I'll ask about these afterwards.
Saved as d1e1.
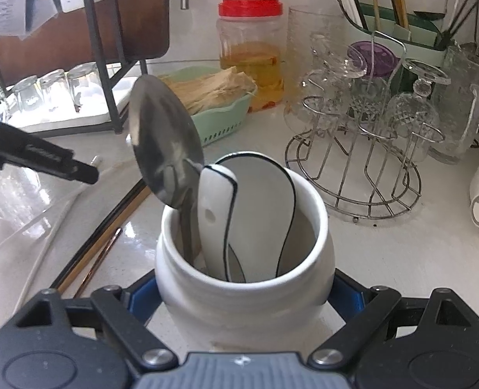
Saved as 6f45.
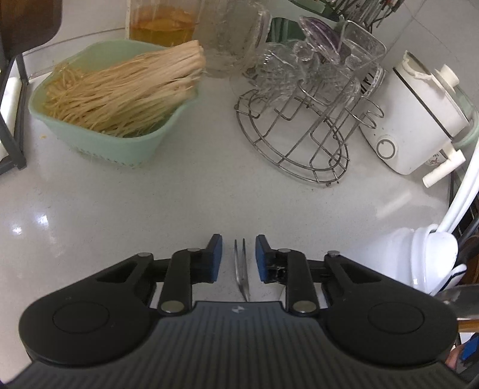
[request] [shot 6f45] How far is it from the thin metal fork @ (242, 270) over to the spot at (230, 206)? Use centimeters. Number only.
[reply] 5.9
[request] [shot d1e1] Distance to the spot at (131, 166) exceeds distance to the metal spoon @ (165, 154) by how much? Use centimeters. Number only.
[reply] 24.1
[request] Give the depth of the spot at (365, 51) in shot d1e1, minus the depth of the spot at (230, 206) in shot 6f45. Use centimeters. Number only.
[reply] 5.6
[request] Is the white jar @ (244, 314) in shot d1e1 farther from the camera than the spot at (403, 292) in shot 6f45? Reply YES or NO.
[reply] YES
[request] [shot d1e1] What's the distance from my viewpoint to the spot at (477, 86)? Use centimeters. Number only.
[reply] 24.7
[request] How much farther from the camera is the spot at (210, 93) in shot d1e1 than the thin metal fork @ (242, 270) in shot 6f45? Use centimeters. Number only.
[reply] 12.8
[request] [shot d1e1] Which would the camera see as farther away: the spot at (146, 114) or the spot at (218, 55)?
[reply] spot at (218, 55)
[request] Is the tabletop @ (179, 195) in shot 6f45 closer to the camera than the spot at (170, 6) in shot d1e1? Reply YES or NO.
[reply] YES
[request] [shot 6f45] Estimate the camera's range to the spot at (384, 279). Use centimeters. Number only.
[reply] 6.7
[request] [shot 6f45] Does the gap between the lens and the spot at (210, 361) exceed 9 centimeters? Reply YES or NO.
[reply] NO
